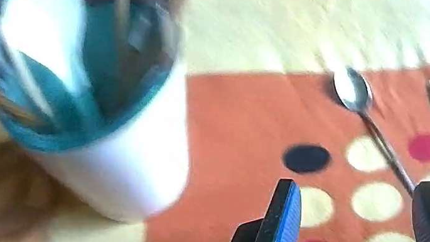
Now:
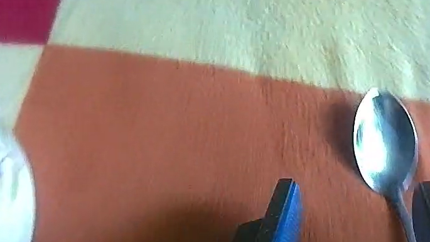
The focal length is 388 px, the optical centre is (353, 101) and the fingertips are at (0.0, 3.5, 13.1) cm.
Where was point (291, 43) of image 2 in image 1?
[298, 55]
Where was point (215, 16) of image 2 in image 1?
[258, 48]
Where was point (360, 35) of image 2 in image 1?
[330, 44]
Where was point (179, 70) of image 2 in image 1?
[247, 77]
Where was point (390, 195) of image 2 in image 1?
[362, 111]
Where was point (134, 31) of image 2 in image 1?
[217, 63]
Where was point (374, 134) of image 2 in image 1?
[347, 87]
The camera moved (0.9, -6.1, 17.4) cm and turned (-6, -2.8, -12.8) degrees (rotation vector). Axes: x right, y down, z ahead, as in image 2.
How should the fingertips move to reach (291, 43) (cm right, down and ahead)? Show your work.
Same point in image 1: (298, 55)
Lens distortion: small
Without the rotation = (298, 55) rotated by (6, 2.8, 12.8) degrees = (332, 5)
Shift in x = 332 − 291 = 41 px
Pixels from centre = 332 − 353 = -21 px
Depth = (focal length × move right − pixels from centre × move ahead) ÷ shift = (388 × 0.9 − (-21) × 17.4) ÷ 41 = (349.2 − (-365.4)) ÷ 41 = 714.6 ÷ 41 = 17.4 cm
Right of the camera = (x − centre x) × depth ÷ focal length = (291 − 353) × 17.4 ÷ 388 = -2.8 cm
Down from the camera = (y − centre y) × depth ÷ focal length = (43 − 101) × 17.4 ÷ 388 = -2.6 cm
From the fingertips = (right, down, depth) − fingertips = (-2.8, -2.6, 17.4) − (0.0, 3.5, 13.1) = (-2.8, -6.1, 4.3) cm
Would the fingertips close on that exact spot? no
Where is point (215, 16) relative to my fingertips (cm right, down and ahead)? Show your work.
Same point in image 1: (258, 48)
Lens distortion: significant, but it mostly cancels in the depth
Without the rotation = (258, 48) rotated by (6, 2.8, 12.8) degrees = (295, -11)
Shift in x = 295 − 215 = 80 px
Pixels from centre = 295 − 353 = -58 px
Depth = (focal length × move right − pixels from centre × move ahead) ÷ shift = (388 × 0.9 − (-58) × 17.4) ÷ 80 = (349.2 − (-1009.2)) ÷ 80 = 1358.4 ÷ 80 = 17.0 cm
Right of the camera ≈ -6.5 cm
Down from the camera ≈ -4.0 cm
From the fingertips = (right, down, depth) − fingertips = (-6.5, -4.0, 17.0) − (0.0, 3.5, 13.1) = (-6.5, -7.5, 3.9) cm
Would the fingertips close on that exact spot? no
